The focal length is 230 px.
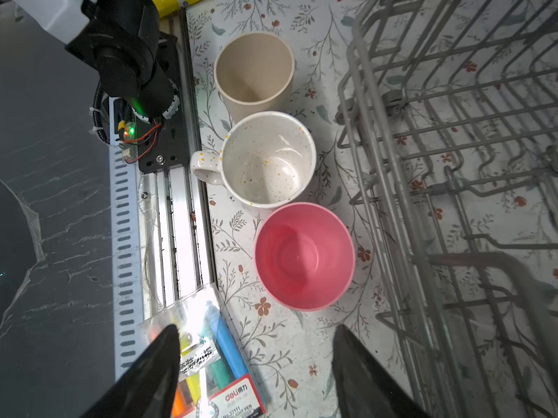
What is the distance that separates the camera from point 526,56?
33.4cm

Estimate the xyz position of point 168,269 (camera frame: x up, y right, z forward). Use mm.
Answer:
(-72, -142, 288)

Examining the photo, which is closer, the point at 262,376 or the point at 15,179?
the point at 262,376

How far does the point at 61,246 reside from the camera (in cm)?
29.2

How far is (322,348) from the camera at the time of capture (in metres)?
0.270

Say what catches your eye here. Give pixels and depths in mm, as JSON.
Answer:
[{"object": "pink tumbler", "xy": [303, 255], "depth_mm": 288}]

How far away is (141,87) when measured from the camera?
26.2cm

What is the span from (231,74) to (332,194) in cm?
17.7

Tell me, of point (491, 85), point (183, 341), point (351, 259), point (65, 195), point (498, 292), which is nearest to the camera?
point (351, 259)

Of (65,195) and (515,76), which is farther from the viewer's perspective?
(515,76)

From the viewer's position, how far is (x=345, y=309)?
27.7cm

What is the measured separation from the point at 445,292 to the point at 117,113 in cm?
48.8

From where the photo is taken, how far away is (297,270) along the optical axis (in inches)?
11.20

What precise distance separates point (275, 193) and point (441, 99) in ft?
0.809

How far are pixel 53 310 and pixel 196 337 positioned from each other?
0.656 feet

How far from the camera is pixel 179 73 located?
0.342 meters

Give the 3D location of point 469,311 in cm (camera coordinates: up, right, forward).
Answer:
(-10.2, 20.2, 27.6)

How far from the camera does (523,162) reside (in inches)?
12.07
